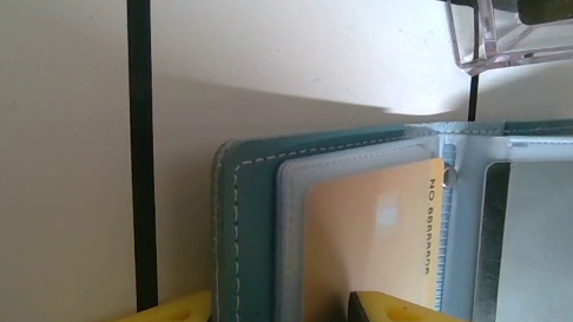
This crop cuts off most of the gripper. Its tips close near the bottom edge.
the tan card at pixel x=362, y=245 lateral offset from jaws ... Right 1.5 centimetres.
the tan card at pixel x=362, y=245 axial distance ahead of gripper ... 0.8 centimetres.
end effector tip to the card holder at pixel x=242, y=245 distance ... 2.5 centimetres.
